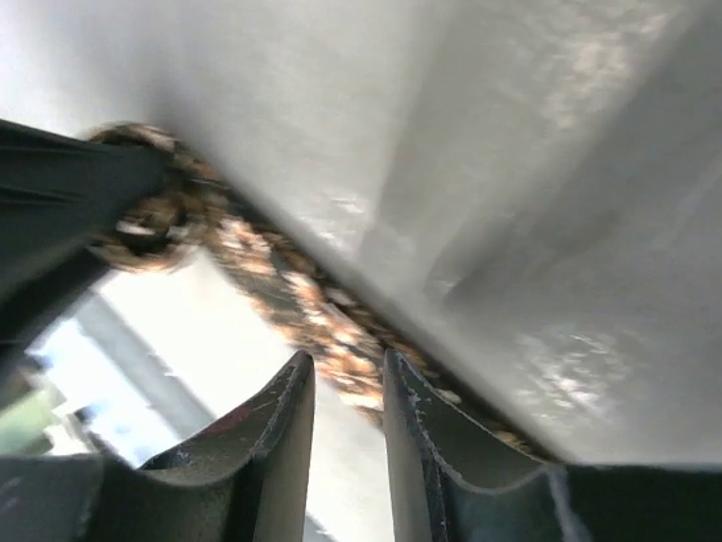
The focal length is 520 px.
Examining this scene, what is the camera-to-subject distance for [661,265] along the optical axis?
9.7 centimetres

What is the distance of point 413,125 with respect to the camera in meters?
0.119

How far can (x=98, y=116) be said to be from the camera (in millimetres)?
229

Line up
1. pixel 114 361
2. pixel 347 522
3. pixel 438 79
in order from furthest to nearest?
pixel 114 361 > pixel 347 522 > pixel 438 79

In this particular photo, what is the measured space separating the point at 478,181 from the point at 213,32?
3.54 inches

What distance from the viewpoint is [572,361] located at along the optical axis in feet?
0.406

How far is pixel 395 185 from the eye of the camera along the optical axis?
13.2 cm

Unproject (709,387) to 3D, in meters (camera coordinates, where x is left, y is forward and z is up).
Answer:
(-0.071, 0.103, -0.024)

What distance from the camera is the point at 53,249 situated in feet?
0.543

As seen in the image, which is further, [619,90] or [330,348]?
[330,348]

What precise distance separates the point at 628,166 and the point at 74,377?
0.756m

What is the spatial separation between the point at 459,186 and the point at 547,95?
0.096ft

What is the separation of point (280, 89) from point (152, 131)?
2.88 inches

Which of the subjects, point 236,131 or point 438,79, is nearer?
point 438,79

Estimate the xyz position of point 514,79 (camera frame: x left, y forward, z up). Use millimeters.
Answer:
(-29, 98, 36)

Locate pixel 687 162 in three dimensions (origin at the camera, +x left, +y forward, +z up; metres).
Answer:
(-0.054, 0.085, 0.018)

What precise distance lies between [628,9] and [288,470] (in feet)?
0.304

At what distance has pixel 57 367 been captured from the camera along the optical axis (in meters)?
0.745

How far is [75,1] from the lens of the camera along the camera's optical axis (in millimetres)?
191

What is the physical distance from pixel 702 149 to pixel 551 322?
51mm

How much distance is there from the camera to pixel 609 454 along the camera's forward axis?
0.131m

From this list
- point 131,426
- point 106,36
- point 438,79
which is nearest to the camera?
point 438,79

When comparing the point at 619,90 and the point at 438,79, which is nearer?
the point at 619,90
